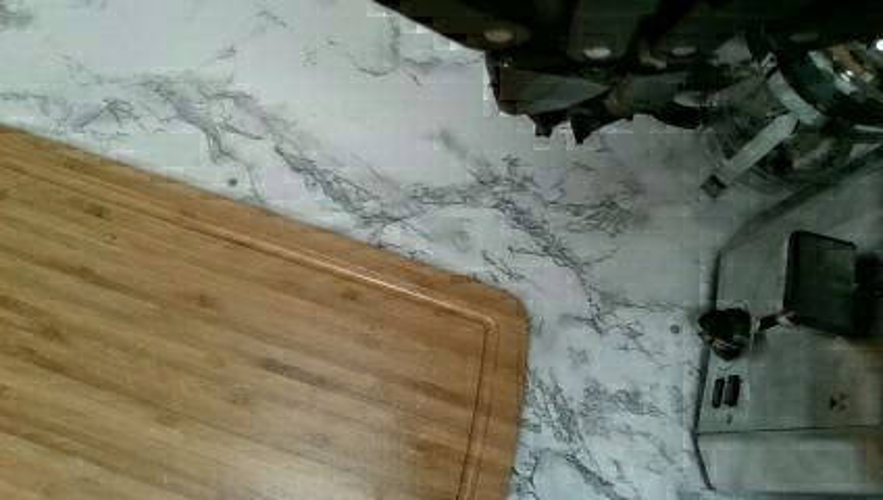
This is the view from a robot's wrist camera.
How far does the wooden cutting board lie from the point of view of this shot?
Approx. 35.9 cm.

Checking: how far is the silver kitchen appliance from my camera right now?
Approx. 27.4 cm.

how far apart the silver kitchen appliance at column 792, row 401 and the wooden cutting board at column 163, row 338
Approx. 31.7 cm.

